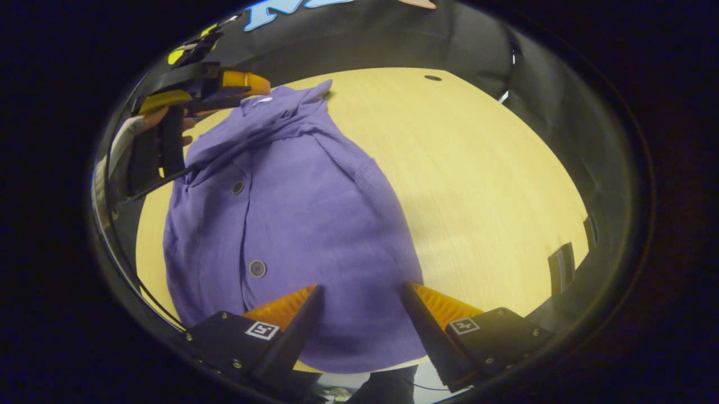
Tell me if the spot at x=390, y=251 is beyond 90 millimeters from the camera. Return a boolean.
true
I'm trying to tell which is farther from the camera, the spot at x=318, y=118 or the spot at x=345, y=210.
spot at x=318, y=118
How far is the spot at x=301, y=155 from where the picture was taken? Answer in mm. Number only.
226
How much farther off is the spot at x=495, y=137 than the spot at x=481, y=290? Answer in mm. Number only.
94
Does the spot at x=315, y=104 fall at a range of less than 640 millimeters from the camera? Return a boolean.
true
How far apart are the spot at x=345, y=210 and the spot at x=481, y=290 in real space, point to point? Answer in mm. Number only.
170
